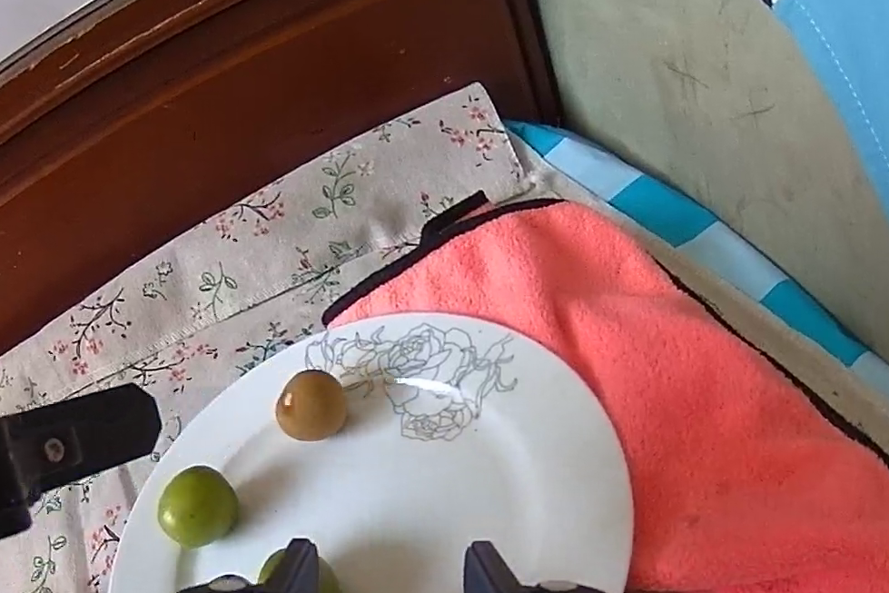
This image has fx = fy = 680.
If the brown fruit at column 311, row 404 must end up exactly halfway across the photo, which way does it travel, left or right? right
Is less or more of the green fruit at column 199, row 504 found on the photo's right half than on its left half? less
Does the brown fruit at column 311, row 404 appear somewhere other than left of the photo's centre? no
